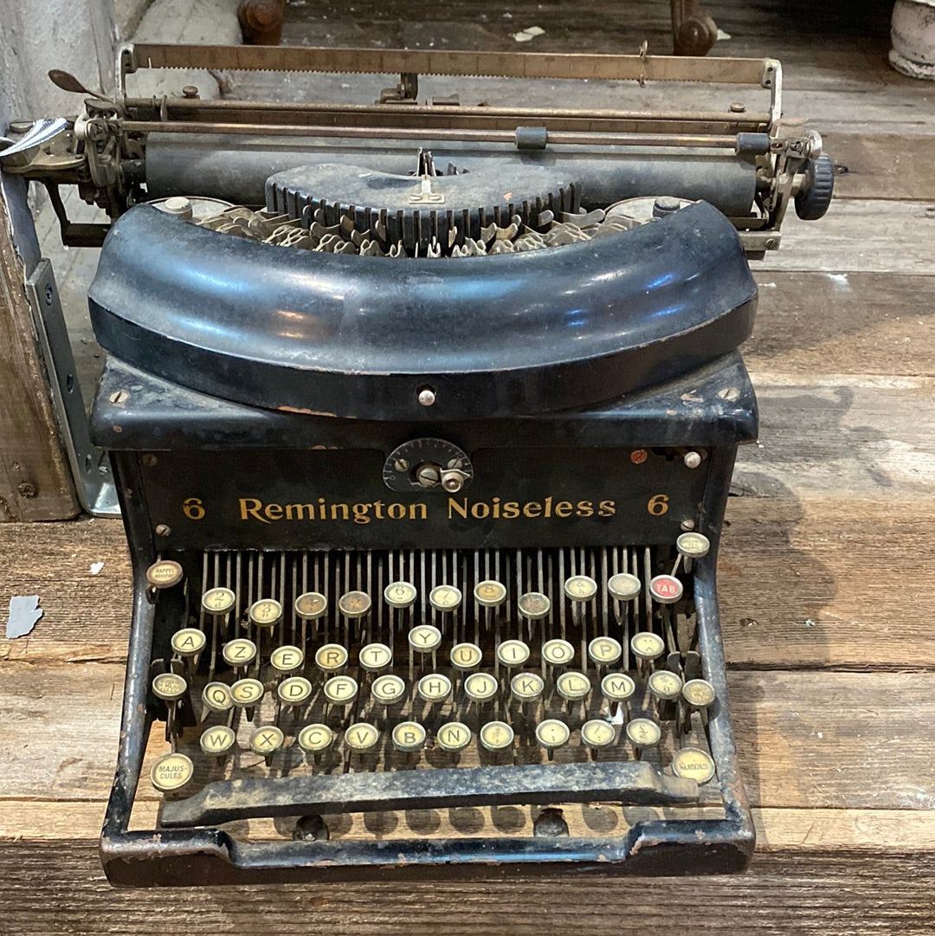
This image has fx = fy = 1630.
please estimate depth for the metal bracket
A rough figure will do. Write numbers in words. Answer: eighty centimetres
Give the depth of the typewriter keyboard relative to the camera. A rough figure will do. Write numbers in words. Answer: sixty-seven centimetres
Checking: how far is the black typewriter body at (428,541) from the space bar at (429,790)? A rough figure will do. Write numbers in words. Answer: ten centimetres
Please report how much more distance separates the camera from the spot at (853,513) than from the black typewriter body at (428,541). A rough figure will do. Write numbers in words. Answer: seventeen centimetres
